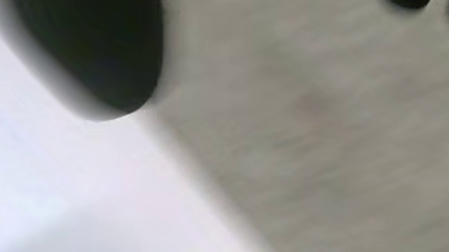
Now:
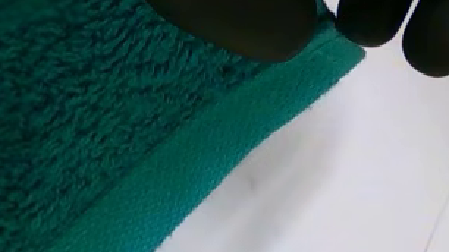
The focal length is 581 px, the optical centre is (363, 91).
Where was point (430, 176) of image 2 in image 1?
out of view
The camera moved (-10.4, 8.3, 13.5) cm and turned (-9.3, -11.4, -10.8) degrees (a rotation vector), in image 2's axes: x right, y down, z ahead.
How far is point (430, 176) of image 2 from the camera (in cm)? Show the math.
Same point in image 1: out of view, so can't triangulate
Depth by eye ≈ 34.6 cm
